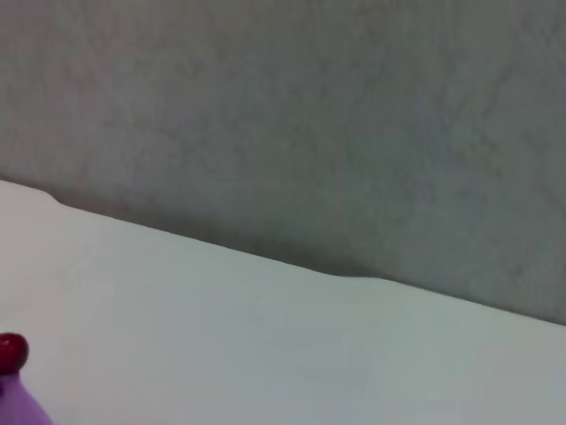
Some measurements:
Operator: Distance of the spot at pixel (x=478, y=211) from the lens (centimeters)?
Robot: 49.3 centimeters
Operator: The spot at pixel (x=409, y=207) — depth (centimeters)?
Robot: 50.9 centimeters
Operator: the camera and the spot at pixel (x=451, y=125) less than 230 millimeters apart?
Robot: no
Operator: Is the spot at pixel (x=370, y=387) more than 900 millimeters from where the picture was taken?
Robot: no
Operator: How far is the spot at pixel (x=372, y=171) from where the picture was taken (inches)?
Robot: 20.0 inches
